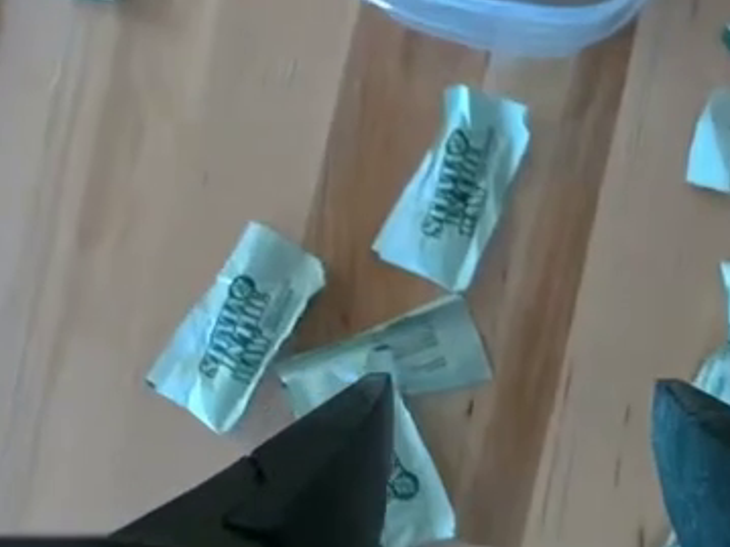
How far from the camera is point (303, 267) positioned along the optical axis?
0.211 metres

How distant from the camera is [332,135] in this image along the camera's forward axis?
8.45 inches

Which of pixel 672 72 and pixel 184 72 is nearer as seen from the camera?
pixel 672 72

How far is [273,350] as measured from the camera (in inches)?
8.13

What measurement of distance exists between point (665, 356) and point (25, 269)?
20.3cm

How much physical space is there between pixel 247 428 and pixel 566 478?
0.330 ft

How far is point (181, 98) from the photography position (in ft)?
0.731

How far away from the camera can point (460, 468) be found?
0.659 ft

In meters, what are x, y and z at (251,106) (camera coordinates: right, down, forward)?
(-0.035, -0.053, 0.219)

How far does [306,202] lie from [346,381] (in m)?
0.058

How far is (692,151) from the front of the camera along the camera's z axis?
0.196m

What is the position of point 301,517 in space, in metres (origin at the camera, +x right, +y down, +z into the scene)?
(-0.006, 0.024, 0.065)

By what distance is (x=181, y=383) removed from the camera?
212 mm

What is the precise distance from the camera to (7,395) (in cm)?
22.3

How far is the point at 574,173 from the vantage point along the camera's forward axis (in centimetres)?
20.2

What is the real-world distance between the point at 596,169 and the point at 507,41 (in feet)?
0.160

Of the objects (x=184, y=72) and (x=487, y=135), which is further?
(x=184, y=72)

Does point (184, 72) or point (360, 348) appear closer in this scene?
point (360, 348)

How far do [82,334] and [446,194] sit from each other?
0.122 metres

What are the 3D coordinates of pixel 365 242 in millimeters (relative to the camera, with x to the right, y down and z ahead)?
(1, -9, 210)

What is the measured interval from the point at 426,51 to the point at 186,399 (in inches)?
5.19
